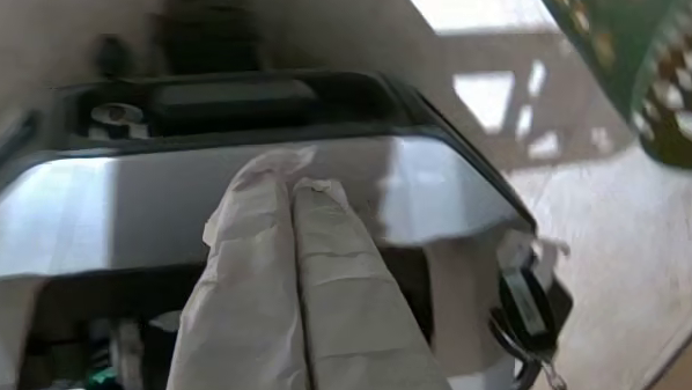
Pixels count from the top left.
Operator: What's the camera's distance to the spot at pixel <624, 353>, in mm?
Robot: 1115 millimetres
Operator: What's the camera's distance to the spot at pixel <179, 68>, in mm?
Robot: 542 millimetres
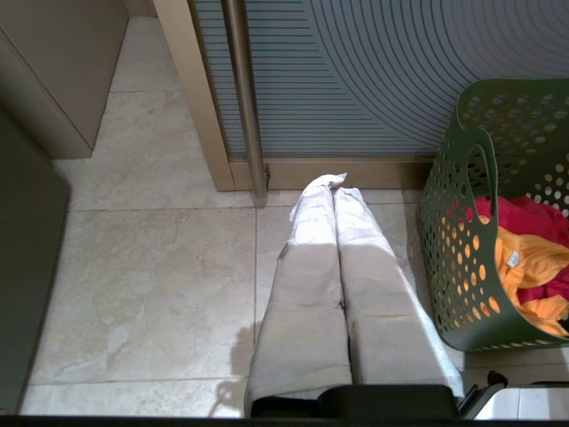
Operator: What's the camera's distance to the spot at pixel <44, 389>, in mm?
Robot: 657 millimetres
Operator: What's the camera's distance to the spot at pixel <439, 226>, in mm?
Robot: 619 millimetres
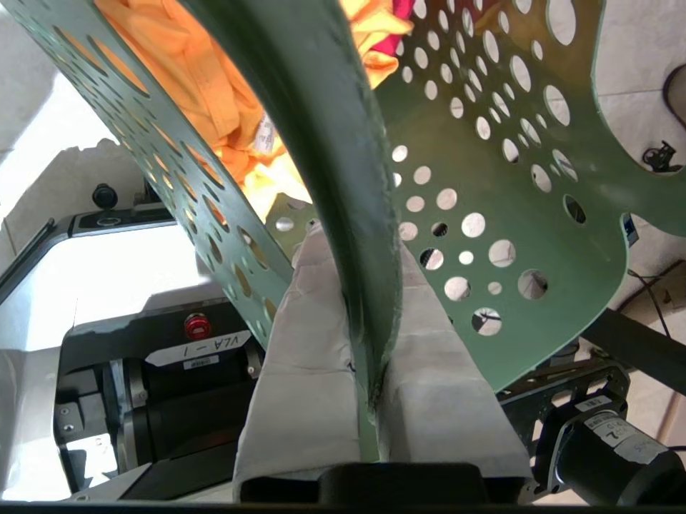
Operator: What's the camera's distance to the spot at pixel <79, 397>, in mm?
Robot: 494 millimetres
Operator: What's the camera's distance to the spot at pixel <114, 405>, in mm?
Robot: 496 millimetres
